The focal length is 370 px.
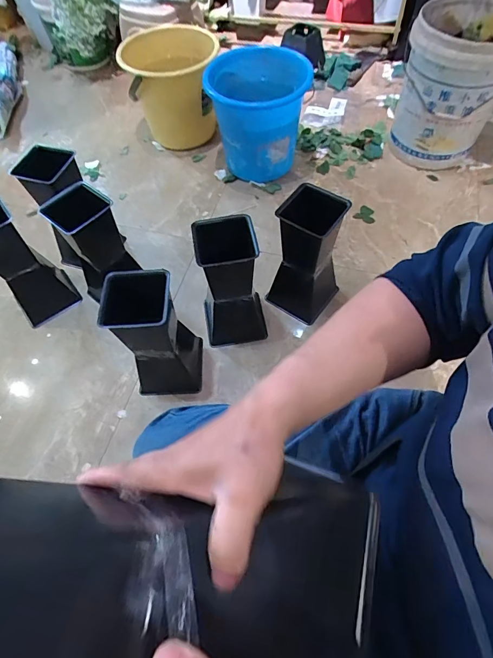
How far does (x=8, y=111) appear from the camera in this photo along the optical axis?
1.366m

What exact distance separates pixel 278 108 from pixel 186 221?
39.9cm

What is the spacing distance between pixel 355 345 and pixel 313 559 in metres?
0.154

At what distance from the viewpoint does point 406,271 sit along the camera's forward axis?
12.97 inches

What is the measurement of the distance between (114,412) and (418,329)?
723 mm

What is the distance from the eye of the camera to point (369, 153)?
1247 millimetres

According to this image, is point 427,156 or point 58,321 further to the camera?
point 427,156

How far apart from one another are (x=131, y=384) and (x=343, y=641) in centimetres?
72.1

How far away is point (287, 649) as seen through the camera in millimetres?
232

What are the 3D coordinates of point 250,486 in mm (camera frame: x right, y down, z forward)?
(3, 97, 228)

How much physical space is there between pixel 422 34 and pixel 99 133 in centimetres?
109.2

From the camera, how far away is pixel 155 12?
128.8cm

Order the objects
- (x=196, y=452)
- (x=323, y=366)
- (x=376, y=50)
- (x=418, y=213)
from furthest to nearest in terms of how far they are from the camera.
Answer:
(x=376, y=50), (x=418, y=213), (x=323, y=366), (x=196, y=452)

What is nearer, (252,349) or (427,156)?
(252,349)

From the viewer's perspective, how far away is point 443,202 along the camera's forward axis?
1.120 m

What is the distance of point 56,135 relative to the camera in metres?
1.410

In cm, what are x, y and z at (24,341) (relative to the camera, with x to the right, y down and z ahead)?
(-57.6, 3.2, 95.4)

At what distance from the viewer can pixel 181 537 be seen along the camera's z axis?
22.0 centimetres

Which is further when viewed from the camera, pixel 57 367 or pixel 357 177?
pixel 357 177

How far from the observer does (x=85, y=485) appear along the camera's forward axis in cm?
26.6

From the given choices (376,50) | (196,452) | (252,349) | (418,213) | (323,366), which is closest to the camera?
(196,452)

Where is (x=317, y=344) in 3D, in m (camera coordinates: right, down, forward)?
(0.057, 0.012, 0.295)

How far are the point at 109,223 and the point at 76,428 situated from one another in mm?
464
